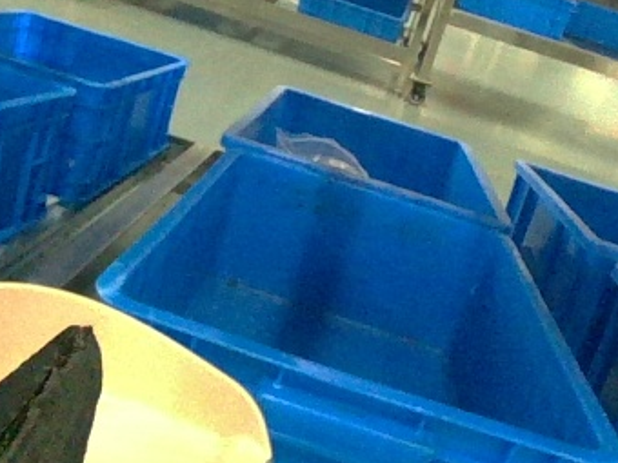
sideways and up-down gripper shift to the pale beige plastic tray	left 2.6 in, then down 7.7 in
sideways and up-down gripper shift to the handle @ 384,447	right 1.1 in, then down 10.3 in
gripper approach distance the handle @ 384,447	7.1 in
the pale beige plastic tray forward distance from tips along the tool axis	4.8 in
